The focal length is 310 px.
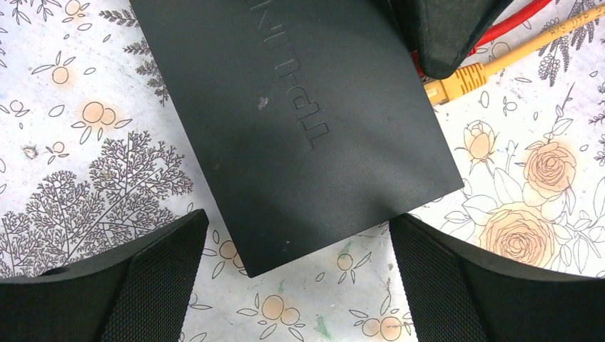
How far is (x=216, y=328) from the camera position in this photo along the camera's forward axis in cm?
15.4

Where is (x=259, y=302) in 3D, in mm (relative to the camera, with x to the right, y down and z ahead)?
(-23, 65, 154)

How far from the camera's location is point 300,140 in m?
0.127

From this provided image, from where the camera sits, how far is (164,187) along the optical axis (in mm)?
152

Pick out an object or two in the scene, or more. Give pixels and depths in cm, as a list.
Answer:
- yellow plug (451,82): 13.9 cm
- black TP-Link switch (300,121): 12.7 cm

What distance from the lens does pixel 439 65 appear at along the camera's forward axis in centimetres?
12.5

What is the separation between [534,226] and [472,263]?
10.4cm

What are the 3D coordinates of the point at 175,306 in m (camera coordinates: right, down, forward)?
(-0.047, 0.048, 0.110)

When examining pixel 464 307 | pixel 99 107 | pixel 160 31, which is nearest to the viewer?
pixel 464 307

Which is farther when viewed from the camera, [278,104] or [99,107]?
[99,107]

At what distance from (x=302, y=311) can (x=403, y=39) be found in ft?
0.444

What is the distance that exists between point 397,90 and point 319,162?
4.4 cm

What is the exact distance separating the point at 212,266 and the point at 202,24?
0.367 feet

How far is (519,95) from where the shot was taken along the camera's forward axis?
154mm

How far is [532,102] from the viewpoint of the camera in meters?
0.154

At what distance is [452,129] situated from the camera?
0.504 feet

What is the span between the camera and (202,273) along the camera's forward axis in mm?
153

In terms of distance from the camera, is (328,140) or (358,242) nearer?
(328,140)
